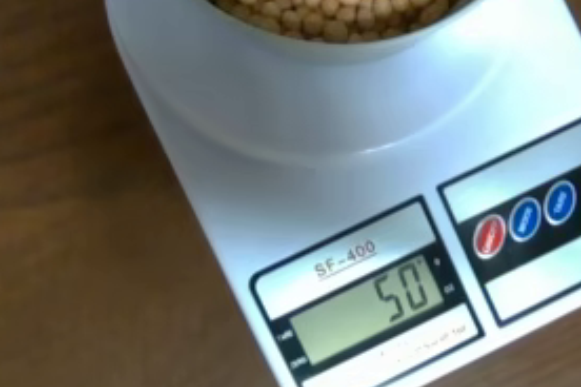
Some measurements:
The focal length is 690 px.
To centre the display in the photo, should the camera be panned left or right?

right

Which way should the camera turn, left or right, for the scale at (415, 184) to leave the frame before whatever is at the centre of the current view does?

left

